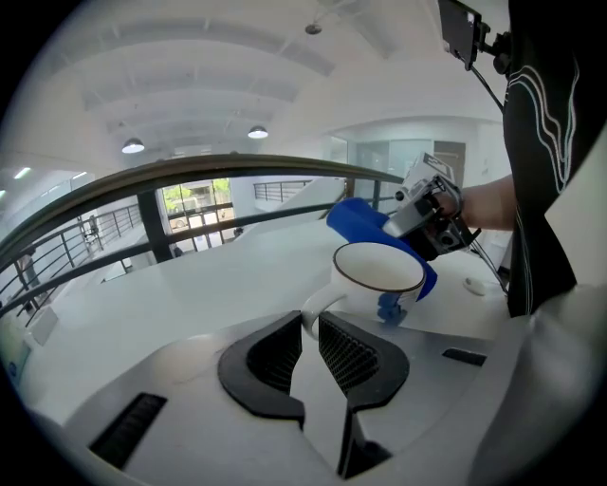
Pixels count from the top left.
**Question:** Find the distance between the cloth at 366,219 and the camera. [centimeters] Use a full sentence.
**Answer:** Seen from the camera, the cloth at 366,219 lies at a depth of 16.1 centimeters.

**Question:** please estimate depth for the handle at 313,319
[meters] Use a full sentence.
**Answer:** The estimated depth of the handle at 313,319 from the camera is 0.097 meters.

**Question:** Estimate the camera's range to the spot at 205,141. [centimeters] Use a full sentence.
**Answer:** The depth of the spot at 205,141 is 413.9 centimeters.

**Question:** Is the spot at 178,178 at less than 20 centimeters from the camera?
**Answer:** No.

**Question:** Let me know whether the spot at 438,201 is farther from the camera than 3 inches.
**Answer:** Yes.

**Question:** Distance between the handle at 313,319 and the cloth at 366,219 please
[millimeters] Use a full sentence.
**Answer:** As the crow flies, the handle at 313,319 to the cloth at 366,219 is 123 millimeters.

